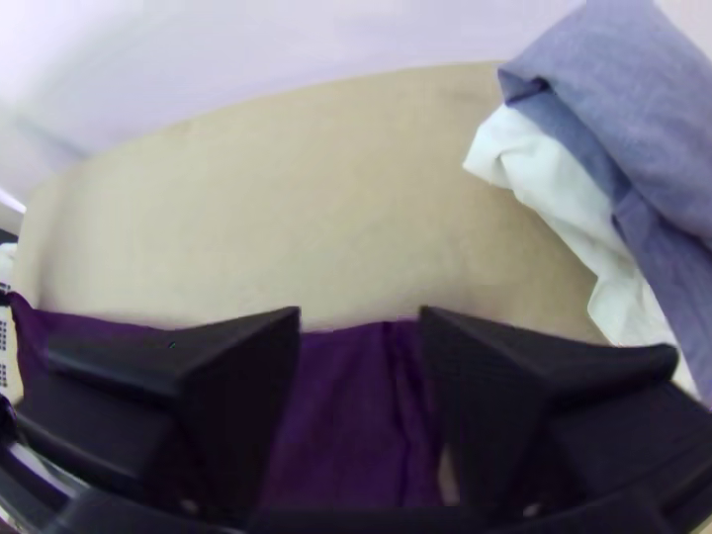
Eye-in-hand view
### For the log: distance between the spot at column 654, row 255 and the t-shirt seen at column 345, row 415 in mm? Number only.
200

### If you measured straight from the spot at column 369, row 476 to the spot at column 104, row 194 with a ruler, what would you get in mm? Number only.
442

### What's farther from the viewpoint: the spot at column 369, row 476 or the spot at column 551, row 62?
spot at column 369, row 476

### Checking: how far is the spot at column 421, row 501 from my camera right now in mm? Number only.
176

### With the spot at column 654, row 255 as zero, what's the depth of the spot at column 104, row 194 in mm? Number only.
246

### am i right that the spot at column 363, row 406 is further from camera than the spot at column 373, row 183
nope

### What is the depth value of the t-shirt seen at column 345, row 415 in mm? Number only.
211

